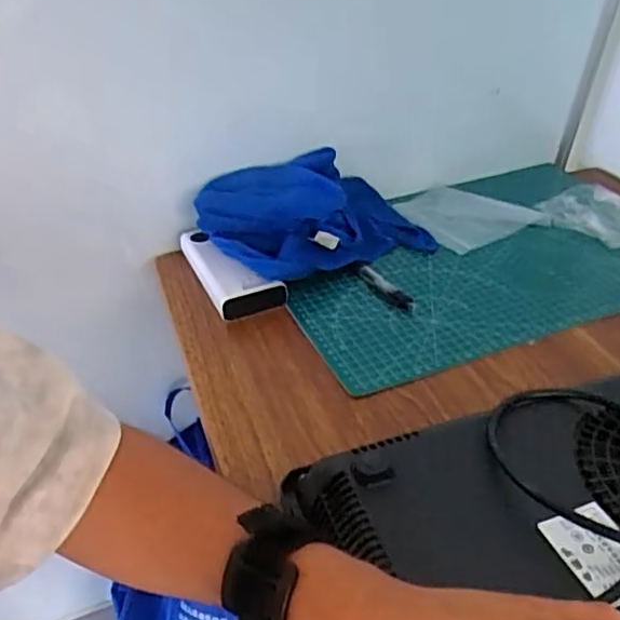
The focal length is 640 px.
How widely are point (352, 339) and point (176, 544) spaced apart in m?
0.293

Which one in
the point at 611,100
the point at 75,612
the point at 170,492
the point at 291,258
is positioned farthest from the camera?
the point at 75,612

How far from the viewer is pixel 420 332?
57.6 centimetres

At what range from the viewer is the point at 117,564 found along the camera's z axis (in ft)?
1.116

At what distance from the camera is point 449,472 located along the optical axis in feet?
1.245

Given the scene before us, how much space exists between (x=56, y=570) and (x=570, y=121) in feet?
3.551

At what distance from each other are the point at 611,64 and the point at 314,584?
2.370 ft

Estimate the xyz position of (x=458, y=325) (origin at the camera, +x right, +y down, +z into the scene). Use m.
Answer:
(0.136, 0.014, 0.587)

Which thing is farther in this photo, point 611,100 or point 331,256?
point 611,100

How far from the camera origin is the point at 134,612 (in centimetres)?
92.9

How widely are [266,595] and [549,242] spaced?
0.532 m

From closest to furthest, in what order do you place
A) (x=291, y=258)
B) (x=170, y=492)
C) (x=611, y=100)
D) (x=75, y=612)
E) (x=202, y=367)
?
(x=170, y=492) < (x=202, y=367) < (x=291, y=258) < (x=611, y=100) < (x=75, y=612)

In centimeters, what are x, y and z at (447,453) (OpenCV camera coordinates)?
(8.4, 8.7, 39.2)

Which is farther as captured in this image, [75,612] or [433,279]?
[75,612]

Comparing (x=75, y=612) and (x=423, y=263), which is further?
(x=75, y=612)

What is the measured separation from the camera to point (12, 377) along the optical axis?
36.0 cm

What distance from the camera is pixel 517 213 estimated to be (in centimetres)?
75.0

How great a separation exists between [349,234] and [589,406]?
316 millimetres

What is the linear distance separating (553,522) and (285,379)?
0.807 feet

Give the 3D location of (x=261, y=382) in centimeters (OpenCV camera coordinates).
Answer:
(-4.0, 6.1, 53.9)

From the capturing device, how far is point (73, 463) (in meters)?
0.342

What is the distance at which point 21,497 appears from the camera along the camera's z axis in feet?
1.082

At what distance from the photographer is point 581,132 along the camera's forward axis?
32.23 inches
